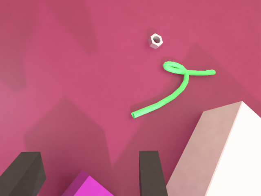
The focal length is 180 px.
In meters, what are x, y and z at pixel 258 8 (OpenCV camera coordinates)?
(0.252, -0.176, 0.362)

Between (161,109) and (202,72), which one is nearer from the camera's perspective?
(161,109)

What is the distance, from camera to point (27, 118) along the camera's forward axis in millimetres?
171

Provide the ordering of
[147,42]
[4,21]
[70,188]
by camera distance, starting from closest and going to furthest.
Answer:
[70,188] < [4,21] < [147,42]

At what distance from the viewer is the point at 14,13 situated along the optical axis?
0.629ft

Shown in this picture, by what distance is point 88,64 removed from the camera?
0.677 ft

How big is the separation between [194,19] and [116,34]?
0.454 feet

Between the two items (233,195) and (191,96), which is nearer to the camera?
(233,195)

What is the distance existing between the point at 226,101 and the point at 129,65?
154 millimetres

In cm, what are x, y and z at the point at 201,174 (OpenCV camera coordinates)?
(6.5, 7.0, 16.9)

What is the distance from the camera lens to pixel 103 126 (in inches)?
7.63

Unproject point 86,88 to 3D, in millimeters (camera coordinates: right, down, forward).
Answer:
(-48, -10, 198)

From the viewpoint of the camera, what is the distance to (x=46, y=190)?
16.1 centimetres

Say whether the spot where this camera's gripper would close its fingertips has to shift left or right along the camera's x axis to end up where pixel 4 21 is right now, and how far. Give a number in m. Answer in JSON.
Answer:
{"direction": "left", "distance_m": 0.103}

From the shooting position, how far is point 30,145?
16.6cm

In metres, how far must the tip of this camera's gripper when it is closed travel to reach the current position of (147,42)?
0.18

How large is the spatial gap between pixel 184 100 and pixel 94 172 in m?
0.14

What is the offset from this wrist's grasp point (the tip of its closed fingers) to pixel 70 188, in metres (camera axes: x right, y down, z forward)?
(-0.025, 0.034, 0.037)

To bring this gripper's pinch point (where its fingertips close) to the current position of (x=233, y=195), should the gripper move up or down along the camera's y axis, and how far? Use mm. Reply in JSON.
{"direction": "down", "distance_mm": 41}

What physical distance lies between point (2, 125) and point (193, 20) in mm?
286

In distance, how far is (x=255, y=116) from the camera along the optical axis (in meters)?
0.19

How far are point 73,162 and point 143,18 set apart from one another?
201 millimetres

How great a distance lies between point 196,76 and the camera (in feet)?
0.85

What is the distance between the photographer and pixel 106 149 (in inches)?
7.43

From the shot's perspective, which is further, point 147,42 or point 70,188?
point 147,42

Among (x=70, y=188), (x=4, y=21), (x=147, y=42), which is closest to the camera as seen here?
(x=70, y=188)

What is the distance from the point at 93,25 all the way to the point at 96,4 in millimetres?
32
